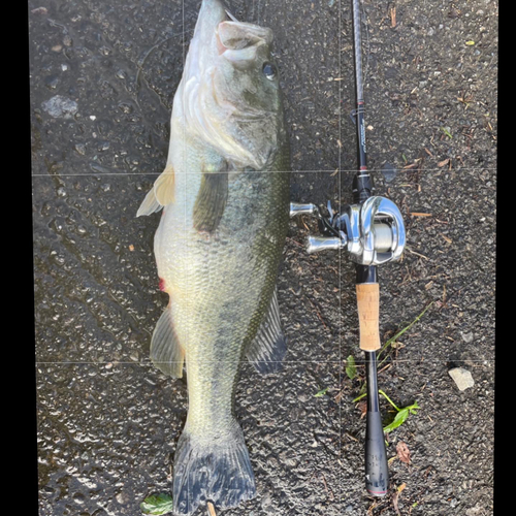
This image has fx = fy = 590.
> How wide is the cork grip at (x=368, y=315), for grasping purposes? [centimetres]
2.0 cm
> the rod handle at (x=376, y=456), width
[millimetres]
20 mm
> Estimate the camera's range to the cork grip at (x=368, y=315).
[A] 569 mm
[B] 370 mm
A
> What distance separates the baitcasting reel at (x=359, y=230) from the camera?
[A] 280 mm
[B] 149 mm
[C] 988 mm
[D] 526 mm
D
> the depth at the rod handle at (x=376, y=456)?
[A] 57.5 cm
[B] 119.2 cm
A
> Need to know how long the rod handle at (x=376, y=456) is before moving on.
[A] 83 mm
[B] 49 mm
A
